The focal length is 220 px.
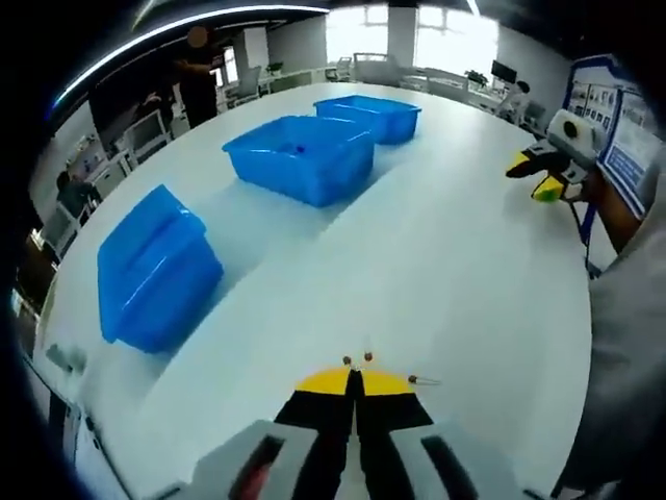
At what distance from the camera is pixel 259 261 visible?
0.175 meters

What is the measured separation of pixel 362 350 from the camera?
13.3cm

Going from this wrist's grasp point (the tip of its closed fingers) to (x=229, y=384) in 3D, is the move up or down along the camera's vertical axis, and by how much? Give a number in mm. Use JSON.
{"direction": "down", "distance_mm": 27}

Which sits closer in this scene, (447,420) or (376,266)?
(447,420)

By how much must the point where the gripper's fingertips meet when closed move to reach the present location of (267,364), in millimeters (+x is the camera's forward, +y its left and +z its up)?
(3, 50, -11)

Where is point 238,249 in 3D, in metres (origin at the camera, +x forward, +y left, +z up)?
(0.184, 0.102, 0.019)

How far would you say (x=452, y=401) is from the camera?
11.0 cm

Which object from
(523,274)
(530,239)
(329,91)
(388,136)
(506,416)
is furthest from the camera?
(329,91)

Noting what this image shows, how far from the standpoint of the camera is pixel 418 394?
0.377 ft

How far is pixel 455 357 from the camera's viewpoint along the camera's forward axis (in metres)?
0.126

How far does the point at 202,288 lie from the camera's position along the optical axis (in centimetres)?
15.0

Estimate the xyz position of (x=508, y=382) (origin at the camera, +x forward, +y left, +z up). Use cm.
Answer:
(11.0, -11.4, -8.1)

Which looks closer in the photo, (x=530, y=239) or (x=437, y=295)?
(x=437, y=295)

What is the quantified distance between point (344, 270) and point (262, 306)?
6.8 centimetres

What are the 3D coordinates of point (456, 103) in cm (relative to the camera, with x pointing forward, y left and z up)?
(63.6, -44.9, 69.6)

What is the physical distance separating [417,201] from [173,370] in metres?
0.278

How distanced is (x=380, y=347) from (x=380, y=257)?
72 millimetres

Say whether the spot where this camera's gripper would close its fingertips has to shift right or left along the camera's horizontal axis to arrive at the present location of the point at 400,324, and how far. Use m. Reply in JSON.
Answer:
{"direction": "right", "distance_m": 0.037}

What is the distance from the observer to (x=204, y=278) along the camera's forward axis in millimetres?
149

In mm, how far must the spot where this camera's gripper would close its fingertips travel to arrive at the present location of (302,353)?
29

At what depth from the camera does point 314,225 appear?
197 millimetres

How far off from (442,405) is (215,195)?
1.078ft

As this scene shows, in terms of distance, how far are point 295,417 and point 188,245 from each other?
0.431 ft

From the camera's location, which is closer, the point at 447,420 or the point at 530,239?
the point at 447,420

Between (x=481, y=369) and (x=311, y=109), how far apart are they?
24.88 inches

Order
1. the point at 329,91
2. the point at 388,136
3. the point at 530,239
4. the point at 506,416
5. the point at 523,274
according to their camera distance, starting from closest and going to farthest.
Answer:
the point at 506,416 → the point at 523,274 → the point at 530,239 → the point at 388,136 → the point at 329,91

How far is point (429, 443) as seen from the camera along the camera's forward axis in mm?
49
